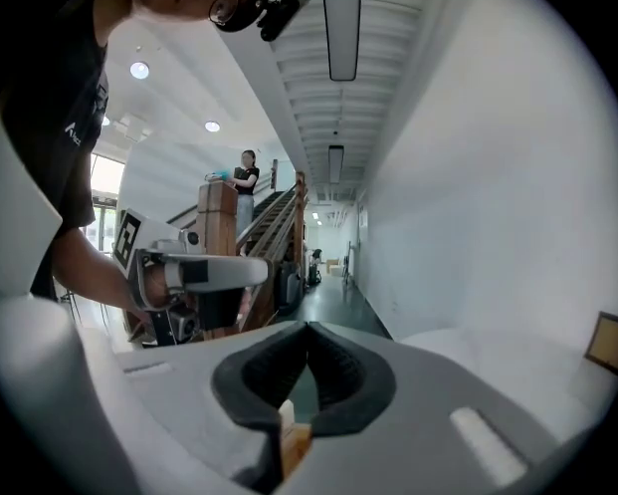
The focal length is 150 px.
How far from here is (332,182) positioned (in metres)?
3.381

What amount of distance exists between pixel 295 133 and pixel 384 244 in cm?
209.9

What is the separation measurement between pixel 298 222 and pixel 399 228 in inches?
79.82

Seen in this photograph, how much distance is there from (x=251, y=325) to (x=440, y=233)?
1.769 metres

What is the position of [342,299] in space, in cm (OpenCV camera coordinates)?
(70.8, 108.4, 298.7)

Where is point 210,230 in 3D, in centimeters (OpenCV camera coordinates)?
(-55.3, -9.5, 74.5)

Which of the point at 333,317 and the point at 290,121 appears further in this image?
the point at 333,317

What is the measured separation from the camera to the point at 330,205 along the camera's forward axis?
4.541 meters

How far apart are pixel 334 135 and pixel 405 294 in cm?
256.6

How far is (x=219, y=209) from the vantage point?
0.736 m

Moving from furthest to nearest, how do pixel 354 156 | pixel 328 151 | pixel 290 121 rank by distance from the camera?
pixel 354 156 > pixel 328 151 > pixel 290 121

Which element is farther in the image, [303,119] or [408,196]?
[303,119]

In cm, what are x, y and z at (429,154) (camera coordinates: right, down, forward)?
(92.1, -70.9, 84.8)

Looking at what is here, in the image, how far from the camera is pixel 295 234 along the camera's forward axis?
3.081 m

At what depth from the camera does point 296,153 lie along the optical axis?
8.026 ft

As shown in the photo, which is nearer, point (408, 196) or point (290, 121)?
point (408, 196)

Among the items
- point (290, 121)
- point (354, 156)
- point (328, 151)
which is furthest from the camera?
point (354, 156)

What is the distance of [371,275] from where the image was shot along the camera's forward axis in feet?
8.534

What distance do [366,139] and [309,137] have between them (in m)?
0.993

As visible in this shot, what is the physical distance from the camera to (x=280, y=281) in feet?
7.126

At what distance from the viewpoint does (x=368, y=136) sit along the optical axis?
2.083 metres

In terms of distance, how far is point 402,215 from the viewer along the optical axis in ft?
4.693

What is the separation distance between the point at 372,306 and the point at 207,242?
2542mm
